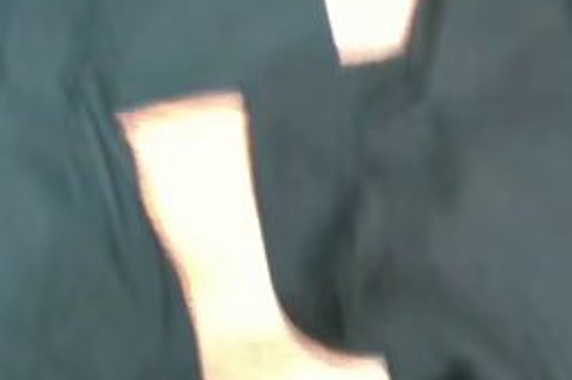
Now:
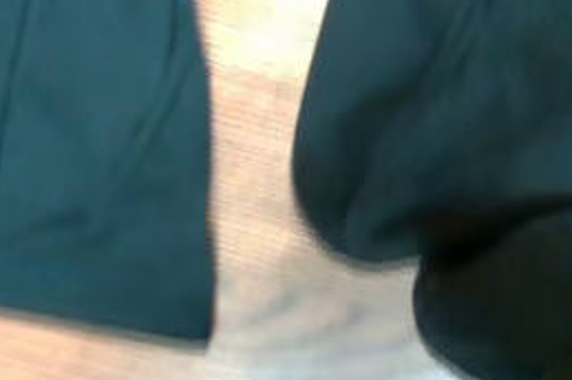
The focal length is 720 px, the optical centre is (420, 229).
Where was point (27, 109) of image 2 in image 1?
[51, 375]
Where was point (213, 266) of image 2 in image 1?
out of view
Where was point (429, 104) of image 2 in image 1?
[363, 332]
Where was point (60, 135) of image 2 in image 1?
out of view
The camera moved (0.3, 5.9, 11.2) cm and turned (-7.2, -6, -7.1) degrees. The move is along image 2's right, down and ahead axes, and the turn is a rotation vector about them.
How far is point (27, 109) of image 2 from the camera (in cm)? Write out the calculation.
In image 1: (51, 375)
Lens distortion: small
With the camera's turn undone = (51, 375) rotated by (7.2, 6, 7.1) degrees = (137, 239)
Disparity in y = 239 − 109 = 130 px
Pixels from centre = 239 − 229 = 10 px
Depth = (focal length × move down − pixels from centre × move ahead) / disparity = (720 × 5.9 − 10 × 11.2) / 130 = (4248 − 112) / 130 = 4136 / 130 = 31.8 cm
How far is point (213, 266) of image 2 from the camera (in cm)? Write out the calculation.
In image 1: out of view, so can't triangulate
Estimated depth ≈ 32.5 cm
